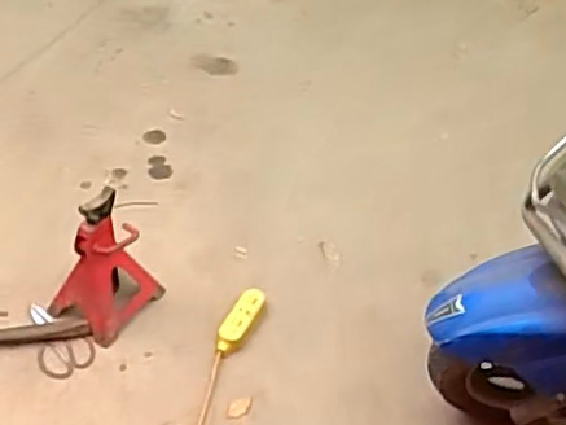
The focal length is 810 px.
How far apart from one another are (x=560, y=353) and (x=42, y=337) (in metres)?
1.060

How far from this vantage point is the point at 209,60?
2.429 m

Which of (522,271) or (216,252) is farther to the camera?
(216,252)

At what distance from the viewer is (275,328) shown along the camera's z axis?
5.580 ft

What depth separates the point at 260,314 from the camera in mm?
1721

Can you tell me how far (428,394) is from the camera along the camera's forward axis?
1.546 metres

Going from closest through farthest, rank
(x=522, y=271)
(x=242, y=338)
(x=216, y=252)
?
1. (x=522, y=271)
2. (x=242, y=338)
3. (x=216, y=252)

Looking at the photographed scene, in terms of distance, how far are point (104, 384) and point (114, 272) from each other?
0.752 feet

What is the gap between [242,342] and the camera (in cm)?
166.5

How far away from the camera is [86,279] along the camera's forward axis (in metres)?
1.689

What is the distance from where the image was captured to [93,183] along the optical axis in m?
2.108

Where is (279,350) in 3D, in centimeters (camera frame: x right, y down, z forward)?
(-0.8, 28.3, 165.1)

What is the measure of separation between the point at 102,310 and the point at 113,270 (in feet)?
0.292

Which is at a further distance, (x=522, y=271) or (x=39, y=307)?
(x=39, y=307)

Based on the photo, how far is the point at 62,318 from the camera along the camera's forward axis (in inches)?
67.89

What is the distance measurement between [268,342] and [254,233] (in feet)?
1.046

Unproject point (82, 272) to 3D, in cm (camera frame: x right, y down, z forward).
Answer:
(-41.7, 12.5, 168.3)

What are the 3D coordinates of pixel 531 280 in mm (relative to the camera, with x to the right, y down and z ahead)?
(373, 102, 1199)

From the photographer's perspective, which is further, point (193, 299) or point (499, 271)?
point (193, 299)

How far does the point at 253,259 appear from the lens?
72.59 inches

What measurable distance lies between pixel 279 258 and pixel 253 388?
0.351 meters

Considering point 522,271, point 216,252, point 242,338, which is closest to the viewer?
point 522,271

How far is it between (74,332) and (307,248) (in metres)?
0.542
